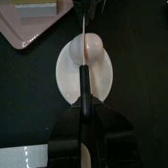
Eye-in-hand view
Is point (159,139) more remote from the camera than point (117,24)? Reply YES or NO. NO.
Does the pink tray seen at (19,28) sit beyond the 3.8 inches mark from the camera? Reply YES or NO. YES.
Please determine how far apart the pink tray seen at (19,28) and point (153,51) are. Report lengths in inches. Just about 10.3 inches.
